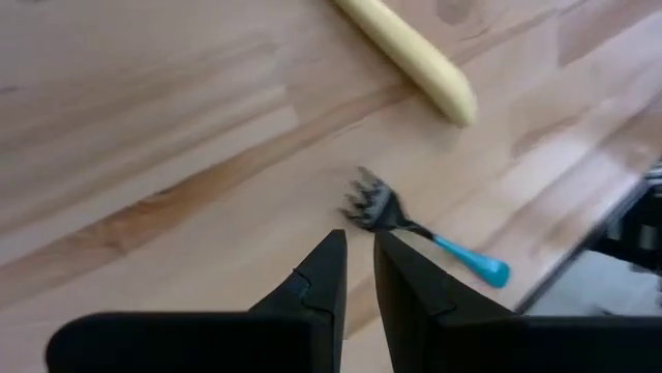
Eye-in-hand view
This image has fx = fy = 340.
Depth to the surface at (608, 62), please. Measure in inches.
11.1in

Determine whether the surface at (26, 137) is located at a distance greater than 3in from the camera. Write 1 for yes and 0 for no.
1

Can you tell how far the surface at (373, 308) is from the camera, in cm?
19.6cm

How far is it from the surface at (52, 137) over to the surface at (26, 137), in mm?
6mm

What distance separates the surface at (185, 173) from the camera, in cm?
12.4cm

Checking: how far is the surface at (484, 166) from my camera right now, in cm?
22.2cm

